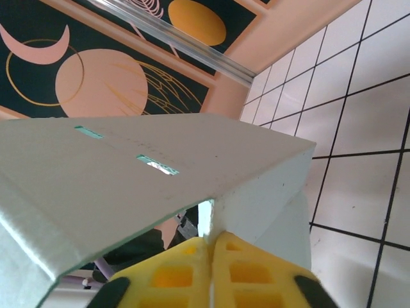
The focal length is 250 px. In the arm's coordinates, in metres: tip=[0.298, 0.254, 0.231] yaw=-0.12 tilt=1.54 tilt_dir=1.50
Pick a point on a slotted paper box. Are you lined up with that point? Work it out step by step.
Slotted paper box: pixel (129, 161)
Where the gripper would land, going straight down: (210, 250)
Error right in the picture ≈ 0.003 m
Error up in the picture ≈ 0.029 m
Picture right, in the arm's axes = (cos(yaw), sin(yaw)) = (cos(-0.12), sin(-0.12)) = (0.993, -0.120)
Picture up, in the arm's axes = (-sin(yaw), cos(yaw)) = (0.120, 0.993)
Move = error right · picture right + error up · picture up = 0.003 · (0.993, -0.120) + 0.029 · (0.120, 0.993) = (0.006, 0.028) m
Target = tip + move = (0.298, 0.254) + (0.006, 0.028) = (0.304, 0.282) m
Length of the move = √(0.006² + 0.028²) = 0.029 m
Lined up (within 0.02 m)? 0.029 ≥ 0.02, so no
